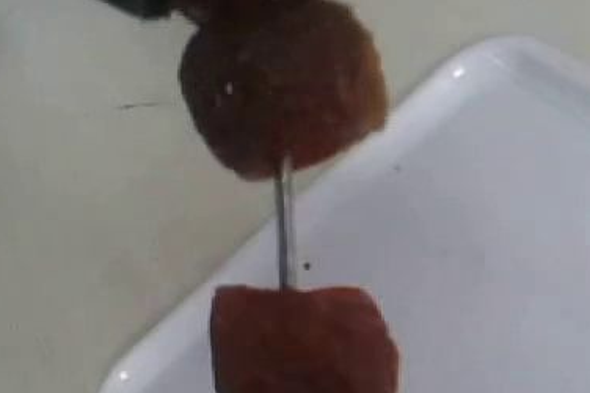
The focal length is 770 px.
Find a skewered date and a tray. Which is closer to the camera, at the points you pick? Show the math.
Skewered date: pixel (306, 362), depth ≈ 10.0 cm
Tray: pixel (571, 260), depth ≈ 26.8 cm
Compare the depths: 10.0 < 26.8
Closer: skewered date
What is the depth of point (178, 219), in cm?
42.8
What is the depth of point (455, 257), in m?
0.30
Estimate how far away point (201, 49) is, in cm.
11.5
